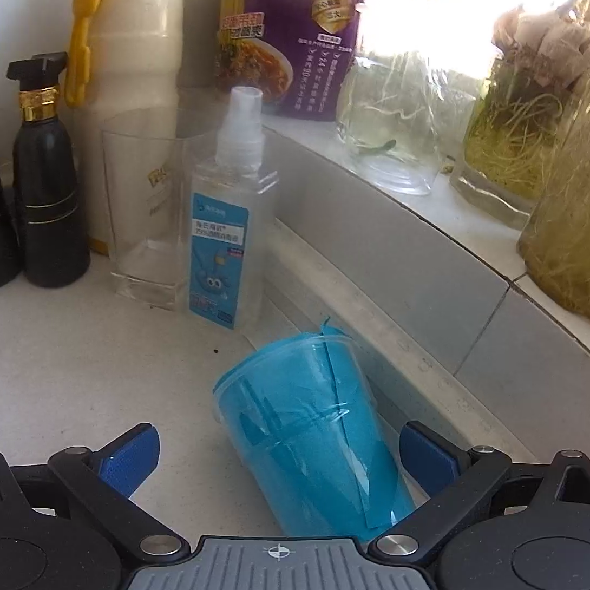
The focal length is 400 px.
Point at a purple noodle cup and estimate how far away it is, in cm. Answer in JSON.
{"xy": [291, 37], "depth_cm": 20.1}
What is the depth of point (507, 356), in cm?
14.4
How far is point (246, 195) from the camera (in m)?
0.181
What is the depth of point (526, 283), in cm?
13.8
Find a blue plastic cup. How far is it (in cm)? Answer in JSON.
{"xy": [307, 432], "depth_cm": 13.9}
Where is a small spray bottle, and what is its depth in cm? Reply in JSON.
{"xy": [226, 216], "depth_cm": 19.0}
